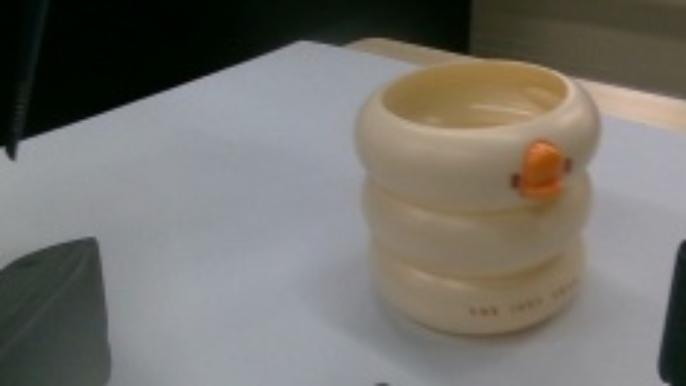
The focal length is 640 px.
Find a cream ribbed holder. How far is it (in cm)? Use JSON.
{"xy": [465, 165], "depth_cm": 23.4}
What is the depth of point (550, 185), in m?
0.234
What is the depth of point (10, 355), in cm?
6.7
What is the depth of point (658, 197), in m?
0.361
